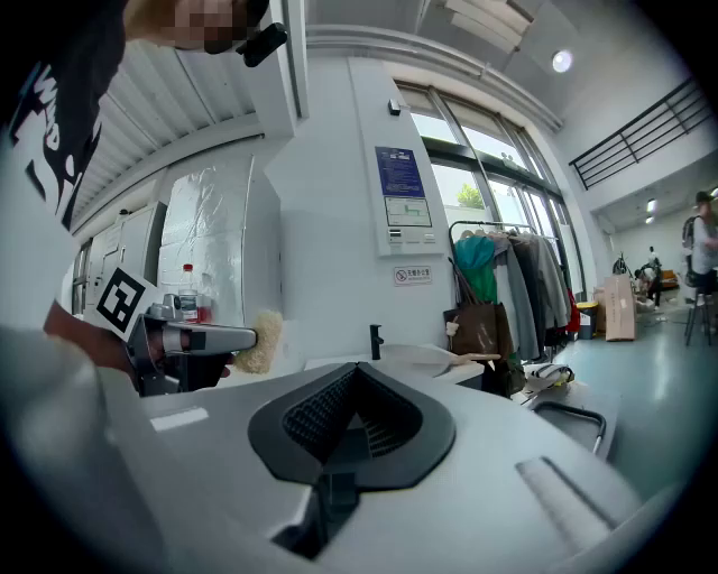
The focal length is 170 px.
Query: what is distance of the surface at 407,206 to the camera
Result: ~101.6 cm
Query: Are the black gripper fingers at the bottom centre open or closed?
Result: Closed, with the tips together
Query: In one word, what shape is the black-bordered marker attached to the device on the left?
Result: Square
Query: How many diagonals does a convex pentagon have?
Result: A convex pentagon has five diagonals.
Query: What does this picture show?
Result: A fisheye view from a gripper in a bright, high-ceilinged indoor space, with a person on the left working a handheld device, a rack of clothes by tall windows, and other people in the background on the right.
